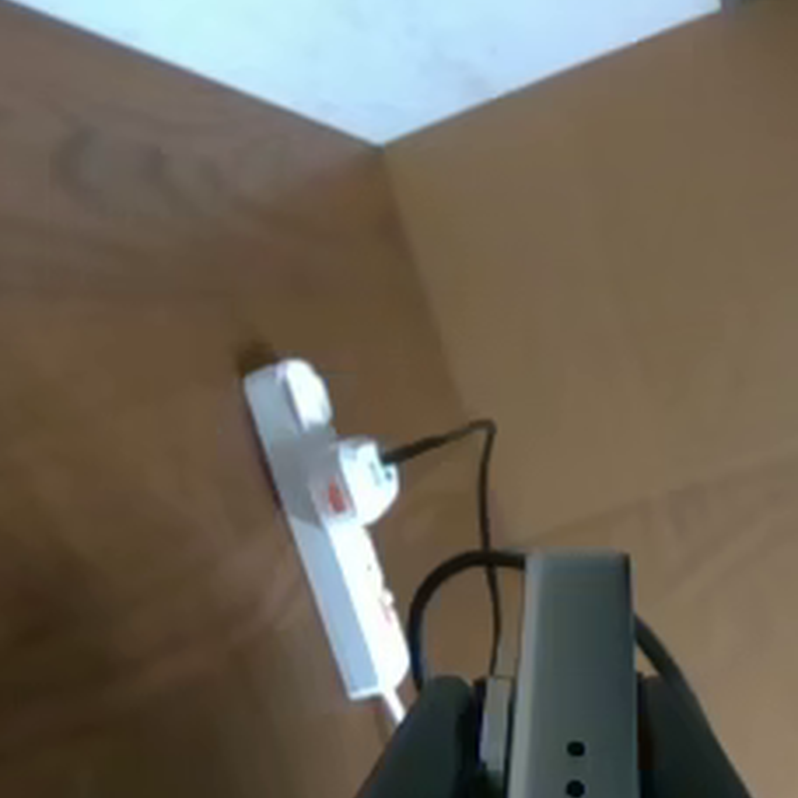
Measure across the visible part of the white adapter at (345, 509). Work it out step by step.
Real span ≈ 20.7 cm
Edges: (293, 361), (405, 678)
Apparent span = √((405 − 293)² + (678 − 361)²) = 336 px
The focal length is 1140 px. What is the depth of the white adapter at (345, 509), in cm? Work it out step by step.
Depth = focal length × real span / apparent span = 1140 × 20.7 / 336 = 70.2 cm
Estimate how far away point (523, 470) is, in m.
1.08
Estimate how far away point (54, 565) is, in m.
0.47
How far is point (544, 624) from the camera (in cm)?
9.1
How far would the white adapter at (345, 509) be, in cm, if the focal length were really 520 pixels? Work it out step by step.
Depth = focal length × real span / apparent span = 520 × 20.7 / 336 = 32.0 cm
